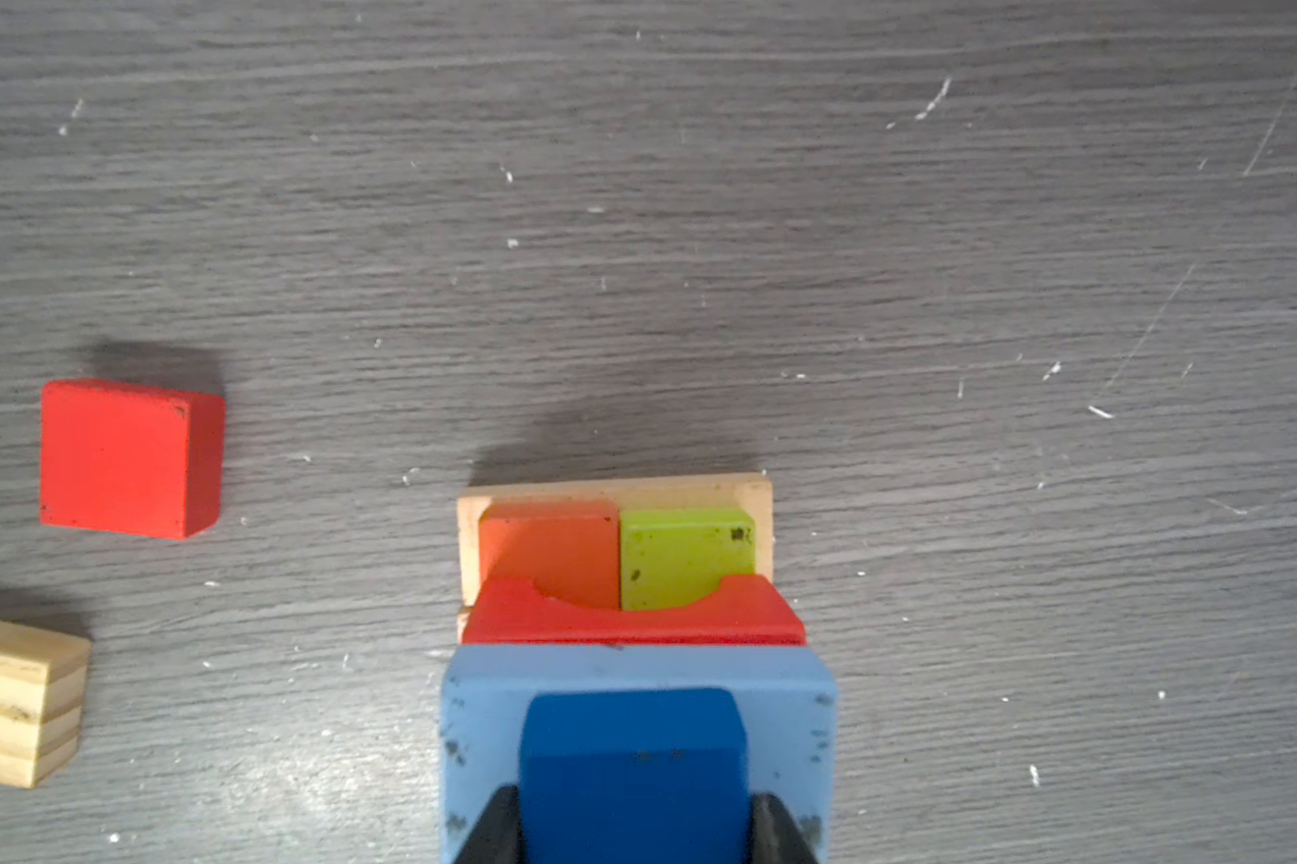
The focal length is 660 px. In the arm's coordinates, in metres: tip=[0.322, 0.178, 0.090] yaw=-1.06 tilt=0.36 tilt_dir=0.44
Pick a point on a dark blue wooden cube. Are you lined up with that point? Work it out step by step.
Dark blue wooden cube: at (632, 834)
Going straight down, the gripper lands at: (649, 820)
Error right in the image: about -0.002 m
Error up in the image: about 0.007 m, ignoring height (the point only appears below the landing spot because of the viewpoint)
Image right, in the arm's axes = (cos(yaw), sin(yaw)) = (cos(-1.06), sin(-1.06)) = (0.489, -0.872)
Image up, in the arm's axes = (-sin(yaw), cos(yaw)) = (0.872, 0.489)
Move = error right * image right + error up * image up = -0.002 * (0.489, -0.872) + 0.007 * (0.872, 0.489) = (0.005, 0.005) m
Target = tip + move = (0.322, 0.178) + (0.005, 0.005) = (0.327, 0.183) m
Distance to move = sqrt(0.005^2 + 0.005^2) = 0.007 m
Lined up (within 0.02 m)? 0.007 < 0.02, so yes
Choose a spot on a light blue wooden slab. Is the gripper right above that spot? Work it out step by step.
Light blue wooden slab: at (481, 711)
Going straight down, the gripper lands at: (649, 820)
Error right in the image: about -0.024 m
Error up in the image: about 0.014 m
Image right, in the arm's axes = (cos(yaw), sin(yaw)) = (cos(-1.06), sin(-1.06)) = (0.489, -0.872)
Image up, in the arm's axes = (-sin(yaw), cos(yaw)) = (0.872, 0.489)
Move = error right * image right + error up * image up = -0.024 * (0.489, -0.872) + 0.014 * (0.872, 0.489) = (0.000, 0.028) m
Target = tip + move = (0.322, 0.178) + (0.000, 0.028) = (0.322, 0.206) m
Distance to move = sqrt(0.000^2 + 0.028^2) = 0.028 m
Lined up (within 0.02 m)? 0.028 >= 0.02, so no
